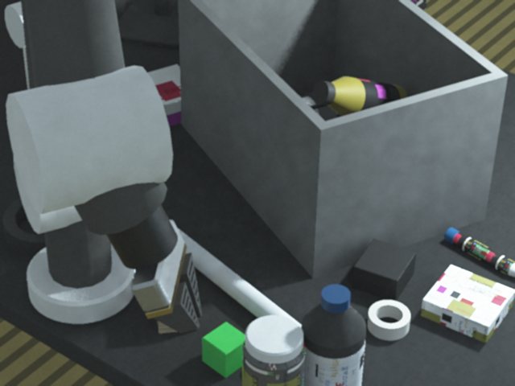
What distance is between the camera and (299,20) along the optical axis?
5.728ft

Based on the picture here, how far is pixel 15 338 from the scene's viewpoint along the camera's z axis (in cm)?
266.3

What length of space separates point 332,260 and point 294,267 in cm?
5.1

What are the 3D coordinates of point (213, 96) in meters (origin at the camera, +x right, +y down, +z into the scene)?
(-0.058, -0.129, 1.624)

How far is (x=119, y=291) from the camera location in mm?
1426

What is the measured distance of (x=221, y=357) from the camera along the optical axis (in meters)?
1.35

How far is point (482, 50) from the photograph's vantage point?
12.099 feet

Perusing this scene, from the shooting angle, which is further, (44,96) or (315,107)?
(315,107)

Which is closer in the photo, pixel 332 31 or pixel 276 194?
pixel 276 194

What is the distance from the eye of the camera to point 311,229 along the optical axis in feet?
4.79

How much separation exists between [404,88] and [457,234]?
9.26 inches

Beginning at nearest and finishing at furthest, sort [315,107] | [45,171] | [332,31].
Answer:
[45,171] < [315,107] < [332,31]

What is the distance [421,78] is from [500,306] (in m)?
0.35

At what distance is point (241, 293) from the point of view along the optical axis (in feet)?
4.73

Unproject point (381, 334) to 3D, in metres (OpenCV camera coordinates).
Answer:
(0.143, 0.163, 1.410)

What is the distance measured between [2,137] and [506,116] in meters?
0.73

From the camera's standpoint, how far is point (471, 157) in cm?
151.6

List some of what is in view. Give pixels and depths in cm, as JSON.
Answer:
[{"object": "bottle", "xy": [356, 94], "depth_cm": 157.4}, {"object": "box", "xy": [384, 270], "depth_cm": 145.6}]
